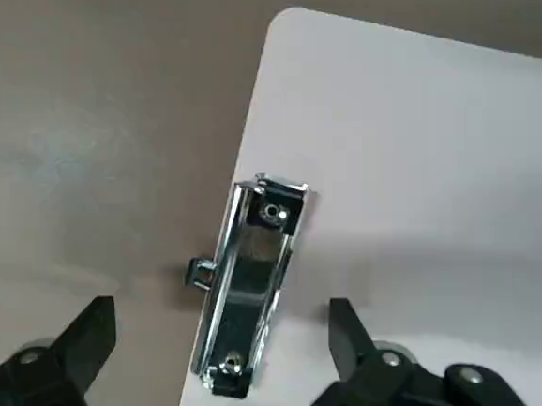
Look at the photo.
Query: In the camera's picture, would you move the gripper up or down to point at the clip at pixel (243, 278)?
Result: up
